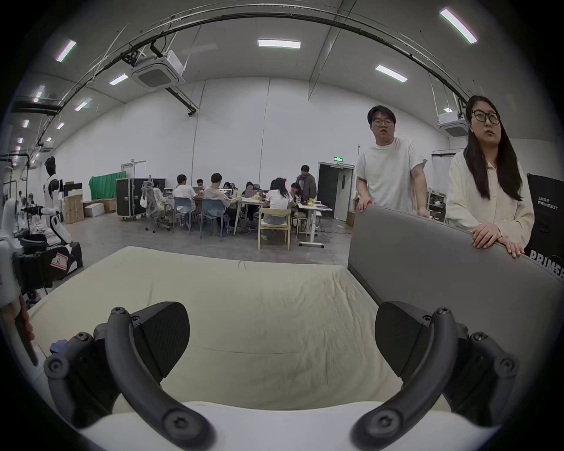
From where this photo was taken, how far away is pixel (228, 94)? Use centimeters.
466.4 cm
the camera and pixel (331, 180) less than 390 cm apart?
no
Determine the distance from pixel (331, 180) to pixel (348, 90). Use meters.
3.878 m
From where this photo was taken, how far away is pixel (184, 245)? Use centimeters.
264.3 cm
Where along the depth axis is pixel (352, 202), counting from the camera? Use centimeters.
601.8 cm
